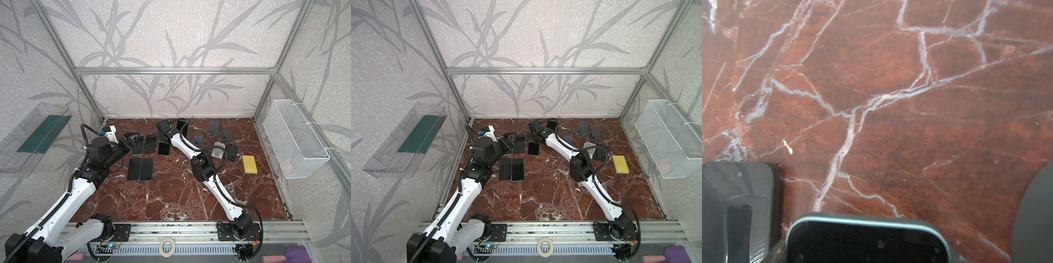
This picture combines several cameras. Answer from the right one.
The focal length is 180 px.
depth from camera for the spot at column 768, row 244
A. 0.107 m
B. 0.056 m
A

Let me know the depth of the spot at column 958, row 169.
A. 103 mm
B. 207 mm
A

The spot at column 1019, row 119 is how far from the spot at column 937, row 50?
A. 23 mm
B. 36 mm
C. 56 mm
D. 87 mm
C

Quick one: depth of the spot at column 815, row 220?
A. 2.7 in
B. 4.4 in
A

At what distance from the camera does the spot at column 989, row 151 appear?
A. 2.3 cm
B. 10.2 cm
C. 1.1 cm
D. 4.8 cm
B

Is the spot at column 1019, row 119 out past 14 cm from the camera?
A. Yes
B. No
B

